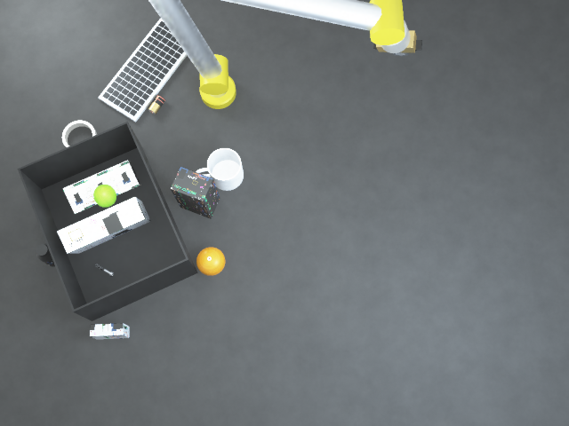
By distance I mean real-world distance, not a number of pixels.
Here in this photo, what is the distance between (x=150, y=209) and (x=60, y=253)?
0.867ft

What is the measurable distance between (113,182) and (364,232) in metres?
0.68

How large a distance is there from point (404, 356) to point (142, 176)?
850 millimetres

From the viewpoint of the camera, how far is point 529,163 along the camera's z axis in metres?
2.05

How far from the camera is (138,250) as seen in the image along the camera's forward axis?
6.569 feet

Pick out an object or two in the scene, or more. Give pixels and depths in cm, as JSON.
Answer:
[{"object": "box", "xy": [109, 331], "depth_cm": 187.7}]

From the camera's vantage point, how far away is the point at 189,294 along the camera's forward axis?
197.1cm

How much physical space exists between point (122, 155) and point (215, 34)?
1.471ft

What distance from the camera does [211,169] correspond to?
2.04 meters

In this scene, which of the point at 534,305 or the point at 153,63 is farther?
the point at 153,63

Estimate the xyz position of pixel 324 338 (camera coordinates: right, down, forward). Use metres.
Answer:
(0.102, 0.323, 1.932)

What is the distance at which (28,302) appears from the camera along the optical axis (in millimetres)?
1974

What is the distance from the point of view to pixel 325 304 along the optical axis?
195.6 cm

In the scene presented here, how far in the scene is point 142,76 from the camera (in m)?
2.12

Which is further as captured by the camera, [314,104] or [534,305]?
[314,104]

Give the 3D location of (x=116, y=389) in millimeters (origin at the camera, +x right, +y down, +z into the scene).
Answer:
(-428, 448, 1909)

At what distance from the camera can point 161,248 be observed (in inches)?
78.85
